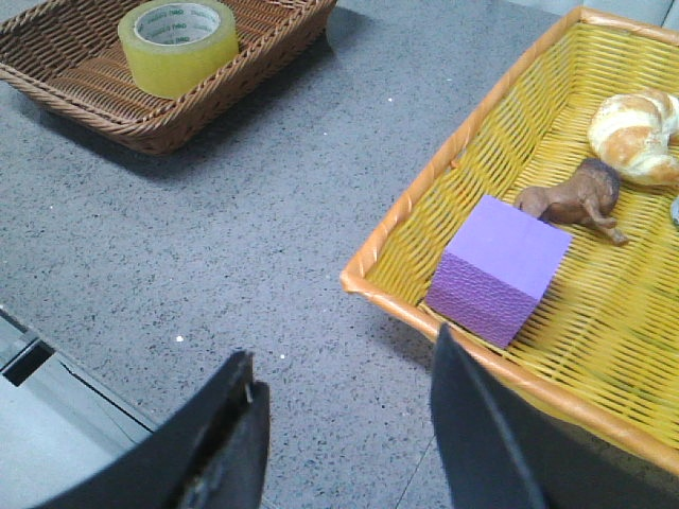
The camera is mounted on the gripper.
Q: Starting from the centre of the picture, which direction leads away from the yellow woven basket at x=592, y=360, right or left?
A: left
Q: If the robot shifts sideways to the camera's left, does it go toward or away from the yellow woven basket at x=592, y=360?
A: away from
